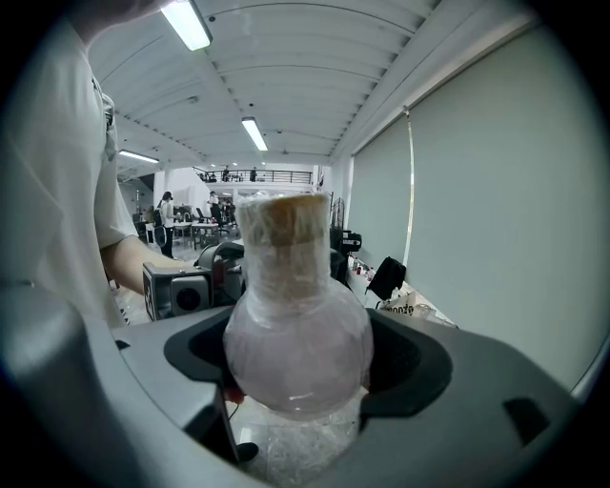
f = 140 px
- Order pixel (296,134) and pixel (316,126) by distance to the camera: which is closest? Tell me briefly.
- For pixel (296,134) versus pixel (316,126), closer to the camera is pixel (316,126).
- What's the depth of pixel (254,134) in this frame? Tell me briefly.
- The camera sees pixel (254,134) at a depth of 2.24 m.
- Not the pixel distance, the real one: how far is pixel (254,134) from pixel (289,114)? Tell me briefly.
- Pixel (289,114) lies at a distance from pixel (254,134) of about 0.72 m.
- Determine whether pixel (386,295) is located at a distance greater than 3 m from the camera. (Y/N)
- N
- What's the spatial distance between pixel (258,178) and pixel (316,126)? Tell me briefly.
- Pixel (258,178) and pixel (316,126) are 3.69 m apart.
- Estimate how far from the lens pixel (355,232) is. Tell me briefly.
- The range from the camera to pixel (355,232) is 2.89 m.
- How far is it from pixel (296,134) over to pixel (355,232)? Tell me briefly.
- The distance of pixel (296,134) from pixel (355,232) is about 2.54 m.
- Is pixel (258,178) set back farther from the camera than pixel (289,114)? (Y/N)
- Y
